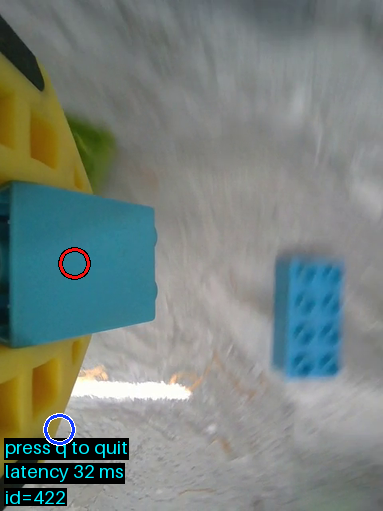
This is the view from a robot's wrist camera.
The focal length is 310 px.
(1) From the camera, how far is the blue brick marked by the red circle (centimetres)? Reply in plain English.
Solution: The z-distance from the camera to the blue brick marked by the red circle is 6.8 cm.
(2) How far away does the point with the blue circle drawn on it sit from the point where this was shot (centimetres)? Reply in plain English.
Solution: The range from the camera to the point with the blue circle drawn on it is 15.9 cm.
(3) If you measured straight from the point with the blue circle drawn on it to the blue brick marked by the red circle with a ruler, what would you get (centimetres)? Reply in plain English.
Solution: In the real scene, the point with the blue circle drawn on it and the blue brick marked by the red circle are separated by 13.3 cm, point to point.
